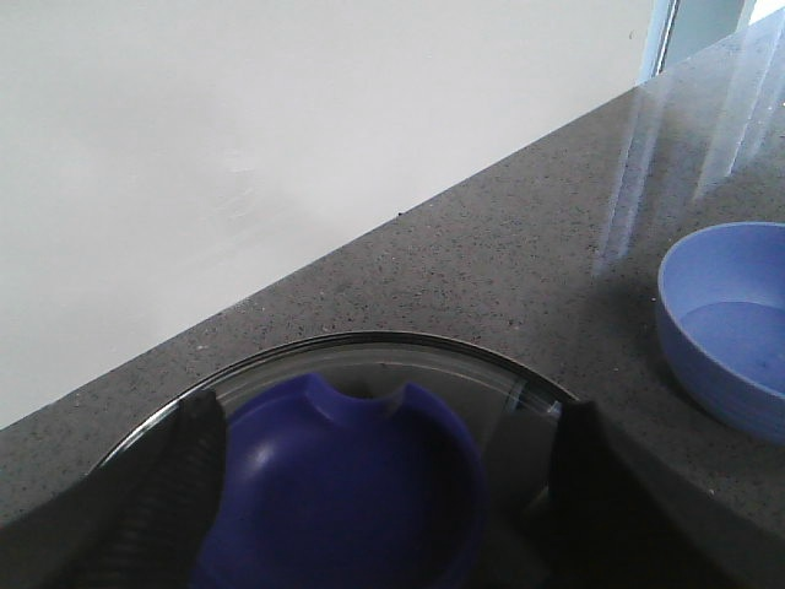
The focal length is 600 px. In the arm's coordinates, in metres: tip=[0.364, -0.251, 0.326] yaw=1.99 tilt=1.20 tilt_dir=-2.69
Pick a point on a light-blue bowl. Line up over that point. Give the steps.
Light-blue bowl: pixel (720, 303)
Spot straight below the gripper: (394, 487)
Error right in the picture ≈ 0.211 m
Error up in the picture ≈ 0.223 m
Picture right, in the arm's axes = (cos(yaw), sin(yaw)) = (cos(1.99), sin(1.99)) = (-0.407, 0.913)
Picture up, in the arm's axes = (-sin(yaw), cos(yaw)) = (-0.913, -0.407)
Move = error right · picture right + error up · picture up = 0.211 · (-0.407, 0.913) + 0.223 · (-0.913, -0.407) = (-0.289, 0.102) m
Target = tip + move = (0.364, -0.251) + (-0.289, 0.102) = (0.075, -0.149) m
Length of the move = √((-0.289)² + 0.102²) = 0.306 m
Already lined up (within 0.02 m)? 0.306 ≥ 0.02, so no
